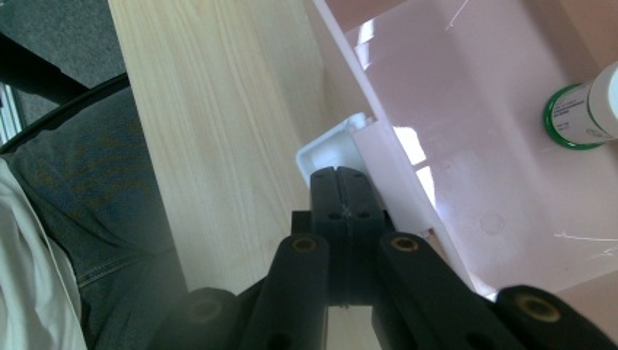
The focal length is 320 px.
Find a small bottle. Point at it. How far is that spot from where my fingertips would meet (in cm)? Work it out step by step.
Where the fingertips would meet: pixel (333, 193), depth: about 11.2 cm
Small bottle: pixel (580, 115), depth: about 16.1 cm
Forward = object depth - fingertip depth = 16.1 - 11.2 = 4.9 cm
Right of the fingertips: about 13.1 cm
Down from the fingertips: about -3.7 cm
Total distance = sqrt(forward^2 + right^2 + down^2) = sqrt(4.9^2 + 13.1^2 + (-3.7)^2) = 14.5 cm
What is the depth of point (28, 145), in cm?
33.7
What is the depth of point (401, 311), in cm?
6.2
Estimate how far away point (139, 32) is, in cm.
24.4
